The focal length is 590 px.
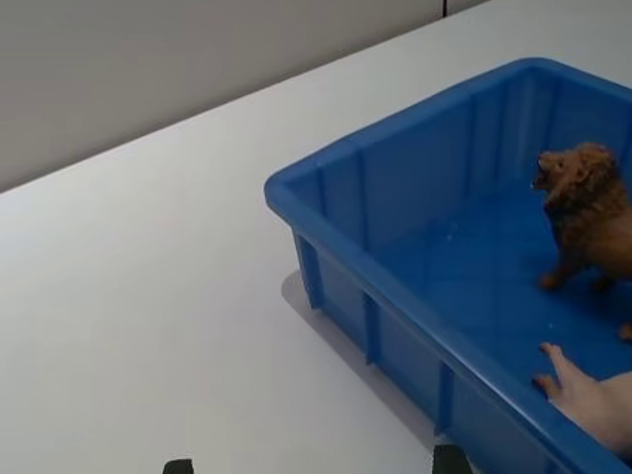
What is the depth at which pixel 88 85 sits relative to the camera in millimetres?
418

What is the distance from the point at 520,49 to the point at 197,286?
13.66 inches

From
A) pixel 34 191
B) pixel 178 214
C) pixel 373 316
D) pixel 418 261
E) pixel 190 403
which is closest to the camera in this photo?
pixel 373 316

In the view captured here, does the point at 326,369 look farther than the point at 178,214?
No

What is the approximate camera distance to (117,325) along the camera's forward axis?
296mm

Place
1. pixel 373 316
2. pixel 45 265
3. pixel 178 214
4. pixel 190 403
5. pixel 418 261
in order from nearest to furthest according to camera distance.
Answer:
pixel 373 316 < pixel 190 403 < pixel 418 261 < pixel 45 265 < pixel 178 214

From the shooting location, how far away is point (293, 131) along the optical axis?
434 millimetres

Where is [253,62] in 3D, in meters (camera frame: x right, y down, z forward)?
(-0.052, -0.142, 0.486)

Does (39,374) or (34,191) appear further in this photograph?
(34,191)

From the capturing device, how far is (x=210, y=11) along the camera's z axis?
44.5cm

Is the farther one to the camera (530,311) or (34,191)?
(34,191)

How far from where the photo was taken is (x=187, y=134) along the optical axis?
445 mm

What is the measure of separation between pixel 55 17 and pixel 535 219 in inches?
12.91

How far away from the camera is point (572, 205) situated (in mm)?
247

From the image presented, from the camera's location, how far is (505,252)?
306 mm

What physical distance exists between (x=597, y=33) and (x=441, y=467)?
1.499ft

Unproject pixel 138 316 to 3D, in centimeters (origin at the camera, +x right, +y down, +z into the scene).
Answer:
(-9.3, 4.2, 29.9)

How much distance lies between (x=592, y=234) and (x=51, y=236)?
303 millimetres

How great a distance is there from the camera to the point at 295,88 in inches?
19.11

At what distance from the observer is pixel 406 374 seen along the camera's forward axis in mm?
234

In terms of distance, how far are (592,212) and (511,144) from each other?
0.104 metres

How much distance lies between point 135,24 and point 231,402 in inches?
11.49

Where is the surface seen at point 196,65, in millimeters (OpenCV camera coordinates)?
(-94, -133, 459)
